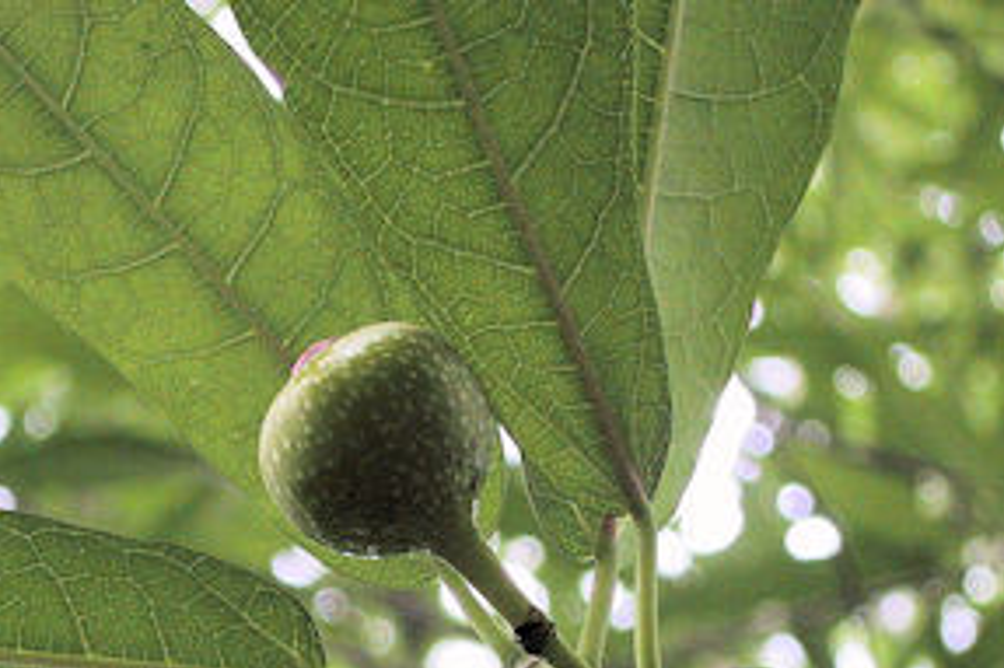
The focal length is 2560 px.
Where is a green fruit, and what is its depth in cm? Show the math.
Pixel: (379, 442)
Edge pixels: (302, 529), (456, 351)
Size in pixels = √((456 - 302)² + (529 - 351)²) = 235 px
True size ≈ 2.1 cm
Depth = focal length · true size / size in pixels = 2560 · 2.1 / 235 = 22.9 cm
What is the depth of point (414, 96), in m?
0.23
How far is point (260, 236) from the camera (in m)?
0.25
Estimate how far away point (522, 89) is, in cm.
23.3
